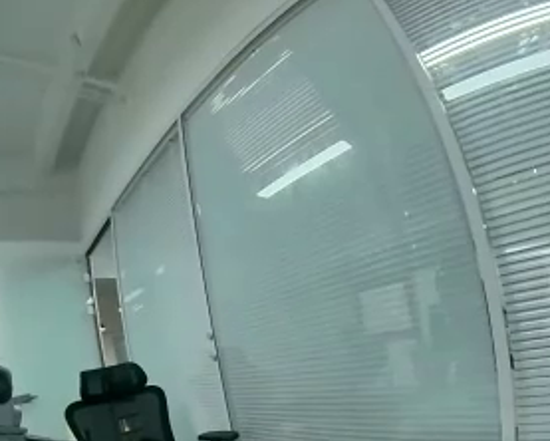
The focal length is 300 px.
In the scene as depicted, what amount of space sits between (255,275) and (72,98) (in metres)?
2.370

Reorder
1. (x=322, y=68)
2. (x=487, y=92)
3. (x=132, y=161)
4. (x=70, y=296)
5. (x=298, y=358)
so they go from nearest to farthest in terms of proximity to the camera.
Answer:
1. (x=487, y=92)
2. (x=298, y=358)
3. (x=322, y=68)
4. (x=132, y=161)
5. (x=70, y=296)

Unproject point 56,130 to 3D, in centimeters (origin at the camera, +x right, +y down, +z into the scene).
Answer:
(-191.7, -94.1, 249.8)

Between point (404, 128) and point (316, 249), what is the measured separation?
41.9cm

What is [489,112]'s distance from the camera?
663mm

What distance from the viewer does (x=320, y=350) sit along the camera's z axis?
2.733 ft

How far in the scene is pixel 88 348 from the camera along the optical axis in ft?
7.301

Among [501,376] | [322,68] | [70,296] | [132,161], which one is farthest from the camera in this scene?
[70,296]

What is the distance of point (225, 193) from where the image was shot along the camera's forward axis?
125.9 centimetres

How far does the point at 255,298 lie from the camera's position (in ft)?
3.449

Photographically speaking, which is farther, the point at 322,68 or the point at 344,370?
the point at 322,68

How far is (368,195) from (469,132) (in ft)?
0.995

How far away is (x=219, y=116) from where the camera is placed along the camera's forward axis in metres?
1.380

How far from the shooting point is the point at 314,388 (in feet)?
2.679

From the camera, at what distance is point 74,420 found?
884 millimetres

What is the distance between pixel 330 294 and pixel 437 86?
0.642 metres

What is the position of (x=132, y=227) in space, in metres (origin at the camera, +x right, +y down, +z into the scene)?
(-0.915, 0.006, 1.883)

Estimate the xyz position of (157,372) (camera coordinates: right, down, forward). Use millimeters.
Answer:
(-684, 822, 1480)

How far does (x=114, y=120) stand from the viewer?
2.319 meters

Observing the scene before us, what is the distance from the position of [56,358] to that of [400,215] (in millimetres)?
2752

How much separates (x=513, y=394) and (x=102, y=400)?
57.55 inches

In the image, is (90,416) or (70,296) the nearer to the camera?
(90,416)

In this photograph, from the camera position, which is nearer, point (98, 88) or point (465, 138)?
point (465, 138)
